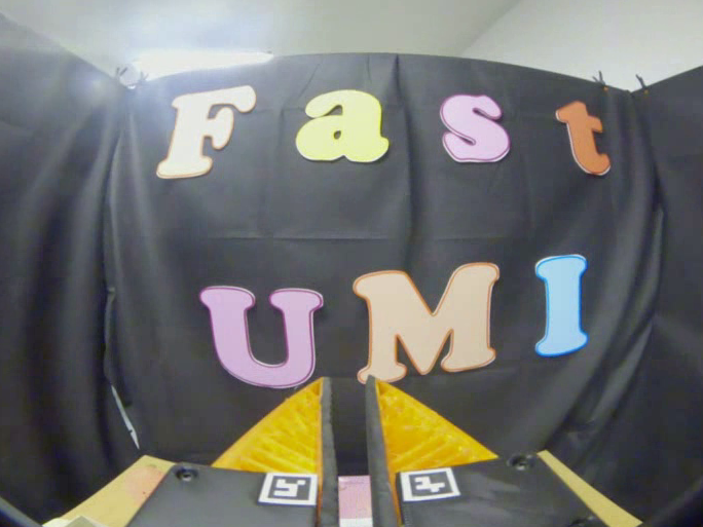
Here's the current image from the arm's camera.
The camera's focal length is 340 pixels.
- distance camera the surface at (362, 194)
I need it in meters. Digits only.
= 0.804
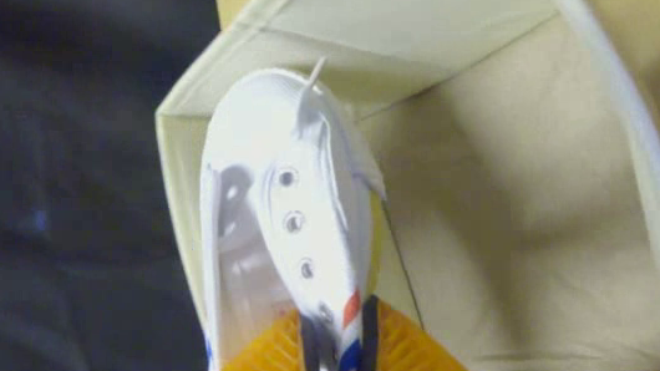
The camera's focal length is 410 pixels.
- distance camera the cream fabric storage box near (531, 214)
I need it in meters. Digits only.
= 0.240
